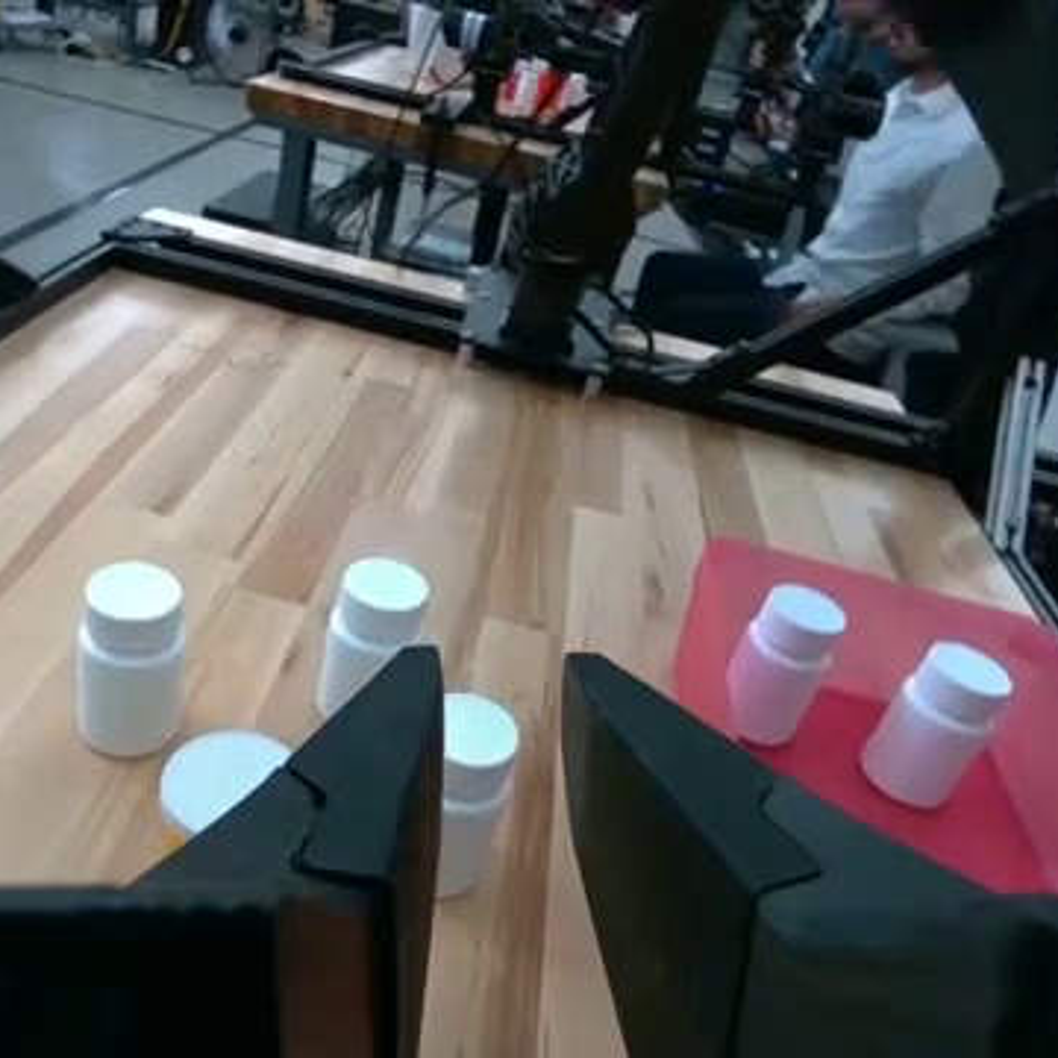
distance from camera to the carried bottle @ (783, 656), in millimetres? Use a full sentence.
The distance from the camera to the carried bottle @ (783, 656) is 434 millimetres.
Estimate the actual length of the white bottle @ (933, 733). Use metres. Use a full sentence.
Taking its longest dimension, the white bottle @ (933, 733) measures about 0.077 metres.
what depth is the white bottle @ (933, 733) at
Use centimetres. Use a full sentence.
The estimated depth of the white bottle @ (933, 733) from the camera is 42.0 centimetres.
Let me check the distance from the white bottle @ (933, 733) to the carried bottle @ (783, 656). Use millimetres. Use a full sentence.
The carried bottle @ (783, 656) lies at a distance from the white bottle @ (933, 733) of about 71 millimetres.
